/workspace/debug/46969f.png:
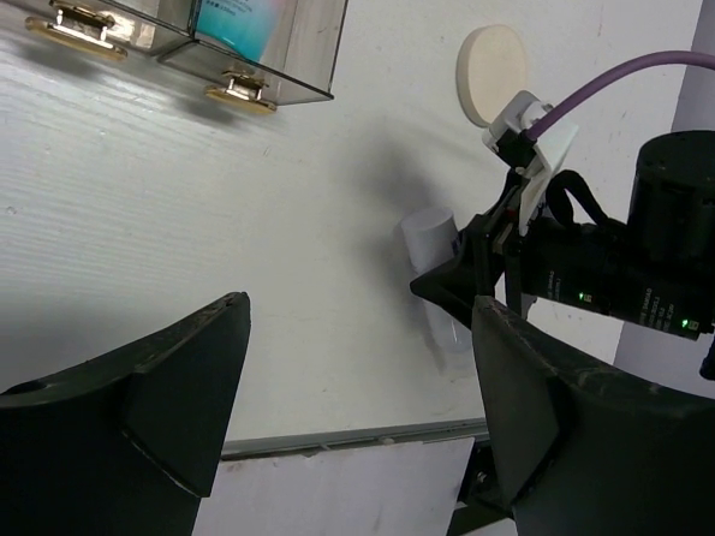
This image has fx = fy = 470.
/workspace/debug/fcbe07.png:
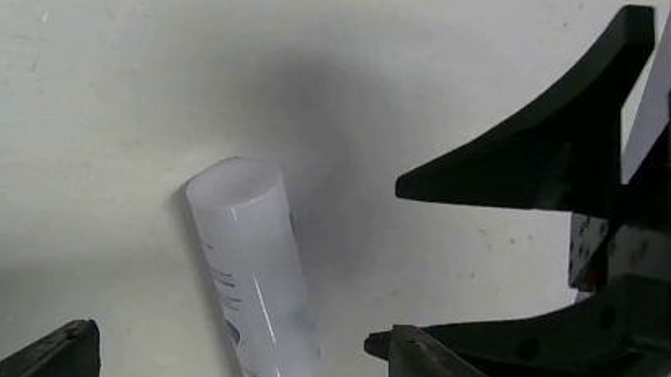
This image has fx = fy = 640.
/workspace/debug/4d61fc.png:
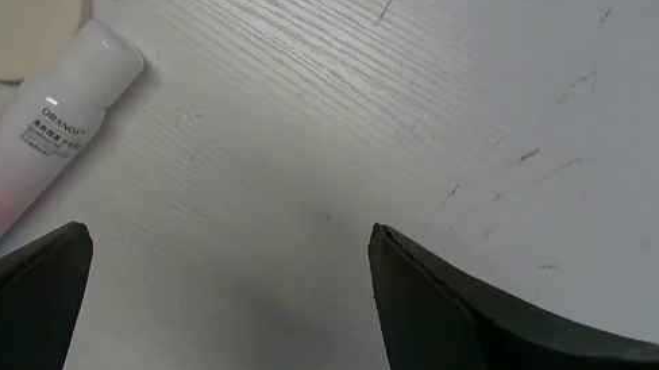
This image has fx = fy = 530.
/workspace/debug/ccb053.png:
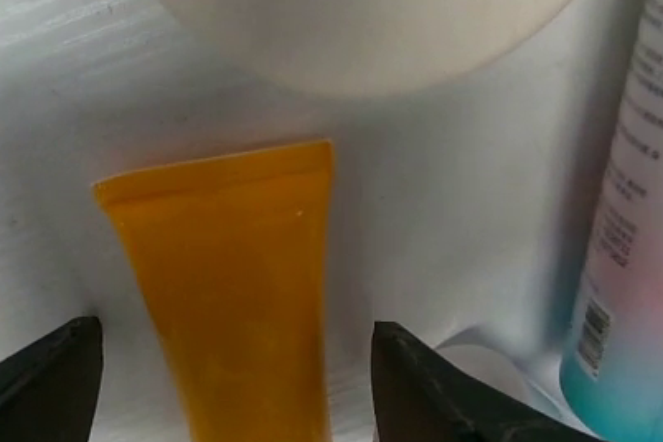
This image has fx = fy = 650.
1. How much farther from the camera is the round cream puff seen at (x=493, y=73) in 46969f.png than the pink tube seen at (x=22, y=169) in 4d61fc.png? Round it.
6 inches
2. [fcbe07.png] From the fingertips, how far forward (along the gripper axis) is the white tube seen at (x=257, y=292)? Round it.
4 inches
